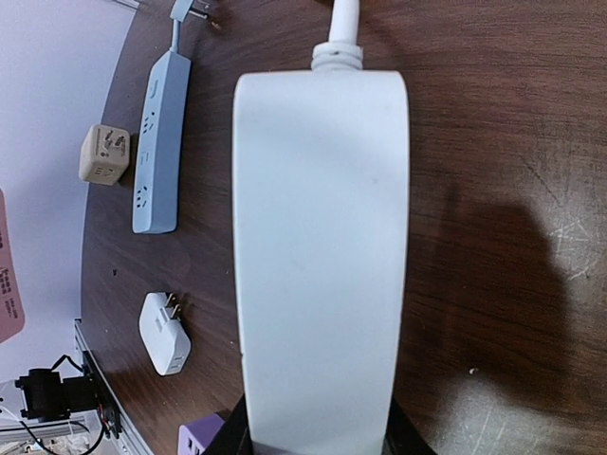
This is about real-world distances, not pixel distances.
measured distance point 506,329 to point 524,168: 2.5 inches
front-most of point 133,174, point 94,65: Point 133,174
distance point 133,174 to point 519,63: 15.1 inches
point 506,329 depth estimate: 4.1 inches
point 519,63 z distance from camera: 4.1 inches
range point 134,390 to point 229,354: 9.2 inches
point 134,390 depth beyond point 229,354: 4.8 inches
range to point 524,168: 4.1 inches
